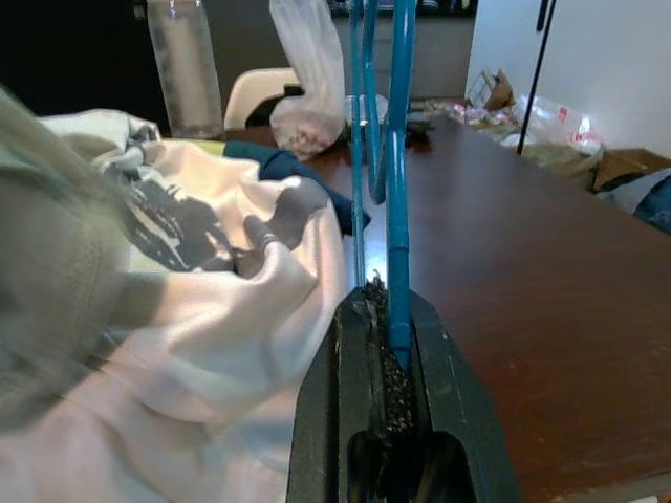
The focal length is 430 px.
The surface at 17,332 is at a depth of 4.7in.
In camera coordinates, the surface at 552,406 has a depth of 9.5in.
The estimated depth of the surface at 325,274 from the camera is 6.6in.
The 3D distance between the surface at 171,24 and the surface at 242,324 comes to 22.2in.
